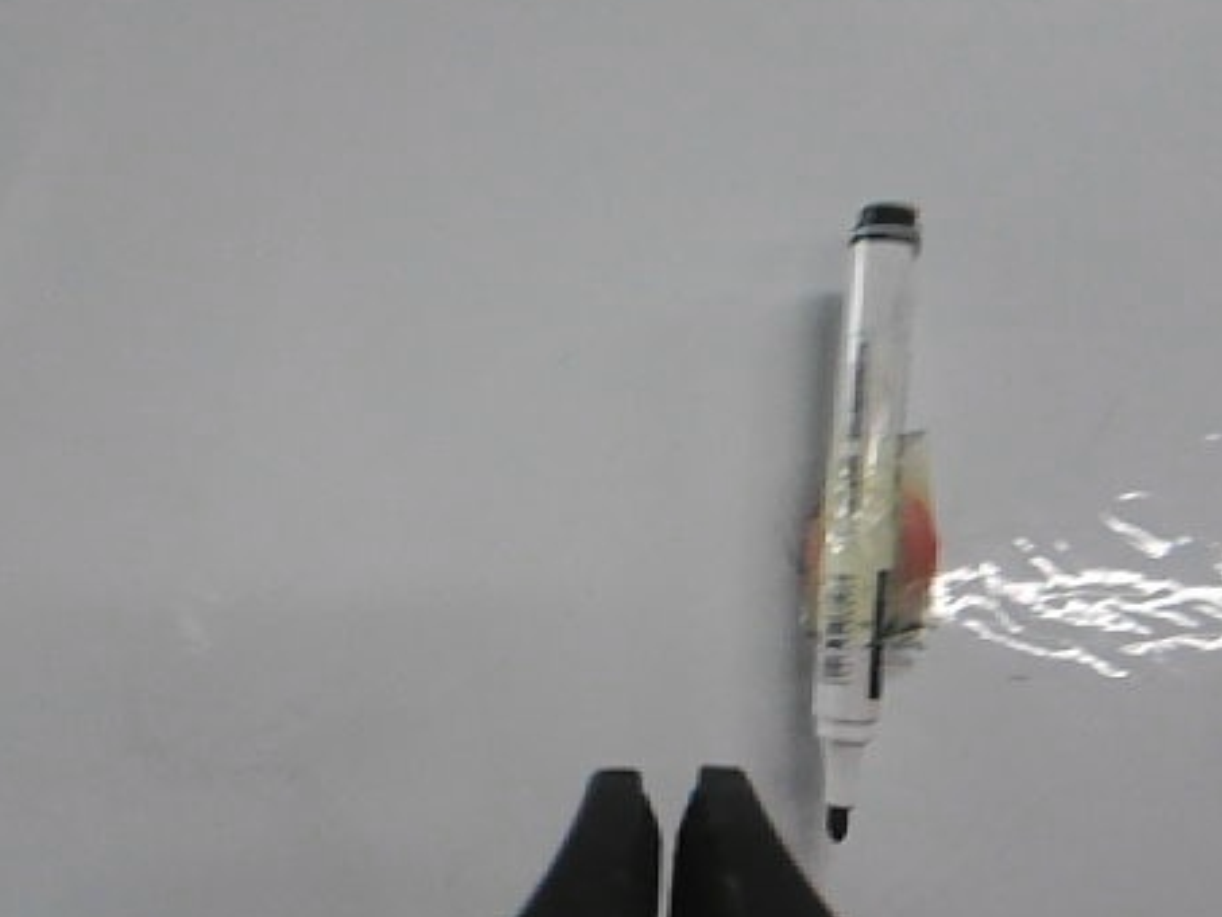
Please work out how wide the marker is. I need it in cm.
Approximately 1.7 cm
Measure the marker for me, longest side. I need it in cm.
Approximately 14.1 cm
